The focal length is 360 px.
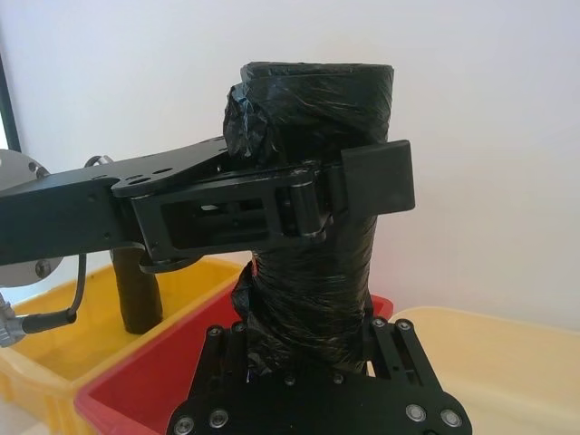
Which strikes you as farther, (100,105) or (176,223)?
(100,105)

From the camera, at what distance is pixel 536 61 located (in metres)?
0.312

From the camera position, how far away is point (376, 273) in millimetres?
448

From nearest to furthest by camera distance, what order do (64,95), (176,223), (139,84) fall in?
(176,223)
(139,84)
(64,95)

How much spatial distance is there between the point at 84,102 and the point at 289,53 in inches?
16.36

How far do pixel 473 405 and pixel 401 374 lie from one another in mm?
265

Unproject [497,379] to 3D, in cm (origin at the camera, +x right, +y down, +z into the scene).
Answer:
(19.5, 15.3, 33.3)

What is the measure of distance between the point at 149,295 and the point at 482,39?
0.437 m

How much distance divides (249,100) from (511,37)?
321 mm

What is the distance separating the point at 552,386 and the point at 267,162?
14.14 inches

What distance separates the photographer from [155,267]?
9.9cm

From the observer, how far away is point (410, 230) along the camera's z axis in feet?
1.358

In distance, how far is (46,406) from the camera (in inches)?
11.25

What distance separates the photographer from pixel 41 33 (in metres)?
0.627

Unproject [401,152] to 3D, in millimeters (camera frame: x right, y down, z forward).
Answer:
(30, -18, 99)

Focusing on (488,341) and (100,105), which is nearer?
(488,341)

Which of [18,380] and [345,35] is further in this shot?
[345,35]

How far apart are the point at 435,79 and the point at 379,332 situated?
0.303 m

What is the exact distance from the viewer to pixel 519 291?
37.7cm

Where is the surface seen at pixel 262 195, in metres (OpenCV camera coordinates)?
(-0.008, -0.006, 0.100)

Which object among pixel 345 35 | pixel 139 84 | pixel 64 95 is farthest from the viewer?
pixel 64 95

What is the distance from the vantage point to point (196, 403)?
104mm

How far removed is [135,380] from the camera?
292 millimetres
